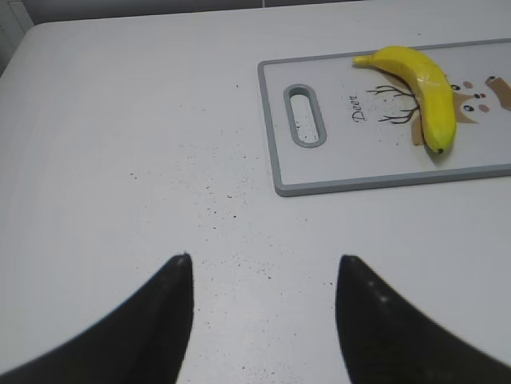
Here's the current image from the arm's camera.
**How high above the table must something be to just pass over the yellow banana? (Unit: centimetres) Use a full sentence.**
The top of the yellow banana is 4.0 centimetres above the table.

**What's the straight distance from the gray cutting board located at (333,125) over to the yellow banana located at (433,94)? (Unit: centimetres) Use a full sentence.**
The direct distance between the gray cutting board located at (333,125) and the yellow banana located at (433,94) works out to 11.4 centimetres.

